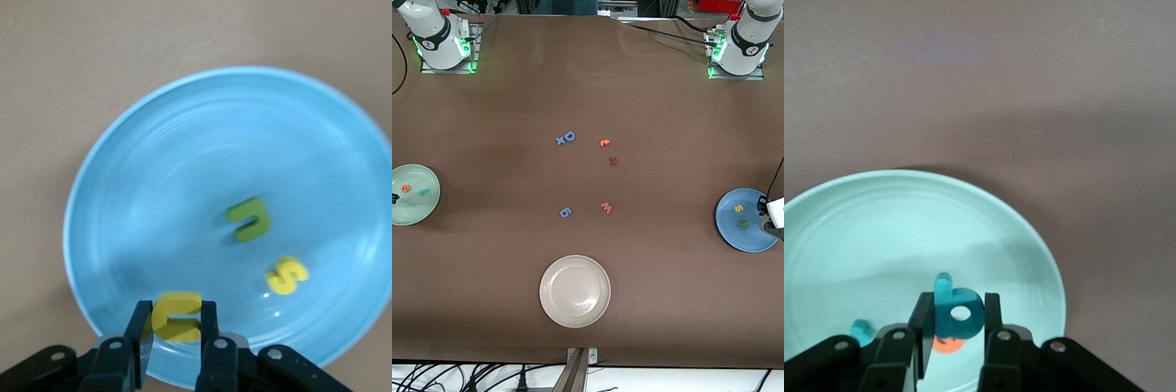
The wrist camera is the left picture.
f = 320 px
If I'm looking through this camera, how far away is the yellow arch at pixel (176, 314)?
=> That's 147 millimetres.
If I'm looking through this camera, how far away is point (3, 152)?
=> That's 182 millimetres.
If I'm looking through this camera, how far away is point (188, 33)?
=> That's 176 millimetres.
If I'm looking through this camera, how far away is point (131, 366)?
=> That's 115 millimetres.
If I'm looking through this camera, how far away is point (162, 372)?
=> That's 196 millimetres.
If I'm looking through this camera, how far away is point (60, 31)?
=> That's 171 millimetres.
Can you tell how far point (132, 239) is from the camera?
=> It's roughly 193 millimetres from the lens.
